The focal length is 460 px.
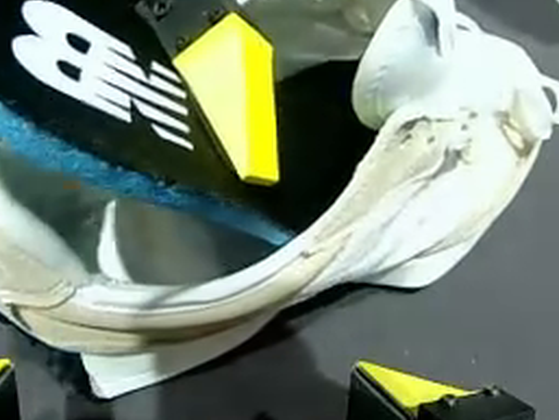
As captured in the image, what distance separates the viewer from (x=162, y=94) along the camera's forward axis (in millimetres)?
92

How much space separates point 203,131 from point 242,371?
4.84 inches

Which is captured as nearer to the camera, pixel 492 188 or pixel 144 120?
pixel 144 120

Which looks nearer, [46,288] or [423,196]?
[46,288]

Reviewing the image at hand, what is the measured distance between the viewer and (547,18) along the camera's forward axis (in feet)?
1.133

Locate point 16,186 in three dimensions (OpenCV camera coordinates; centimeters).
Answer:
(-5.9, -0.5, 9.2)

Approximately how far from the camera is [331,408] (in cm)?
18.9

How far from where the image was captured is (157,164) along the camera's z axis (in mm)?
77

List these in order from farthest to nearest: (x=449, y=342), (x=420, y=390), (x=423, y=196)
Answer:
(x=449, y=342) → (x=423, y=196) → (x=420, y=390)

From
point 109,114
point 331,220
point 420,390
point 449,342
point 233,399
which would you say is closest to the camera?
point 109,114

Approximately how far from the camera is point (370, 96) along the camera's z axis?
0.106 m

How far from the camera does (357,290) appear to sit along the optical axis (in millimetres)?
213

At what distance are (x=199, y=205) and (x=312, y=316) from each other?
13.0 centimetres

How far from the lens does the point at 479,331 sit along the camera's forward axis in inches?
8.43

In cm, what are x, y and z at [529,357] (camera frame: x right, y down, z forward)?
(13.7, 7.8, 21.2)

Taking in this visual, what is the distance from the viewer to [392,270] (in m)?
0.200

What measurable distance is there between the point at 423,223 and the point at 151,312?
10.6 centimetres

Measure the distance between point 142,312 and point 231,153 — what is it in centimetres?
4.6

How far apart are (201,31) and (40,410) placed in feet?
0.542

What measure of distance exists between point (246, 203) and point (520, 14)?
36.5cm

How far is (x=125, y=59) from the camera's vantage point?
0.279 feet

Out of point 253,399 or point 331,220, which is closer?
point 331,220

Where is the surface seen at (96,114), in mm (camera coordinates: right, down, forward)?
(-28, -15, 67)
